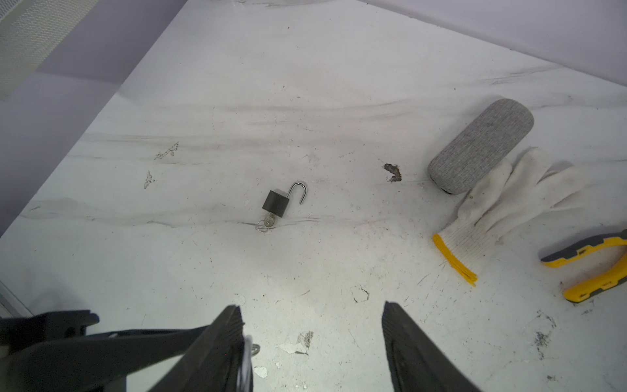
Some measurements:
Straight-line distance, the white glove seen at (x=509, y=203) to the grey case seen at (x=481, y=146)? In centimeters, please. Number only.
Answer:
7.7
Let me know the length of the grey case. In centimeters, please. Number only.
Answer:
16.0
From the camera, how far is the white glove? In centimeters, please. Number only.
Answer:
28.3
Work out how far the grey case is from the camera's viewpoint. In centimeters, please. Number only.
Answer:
28.9
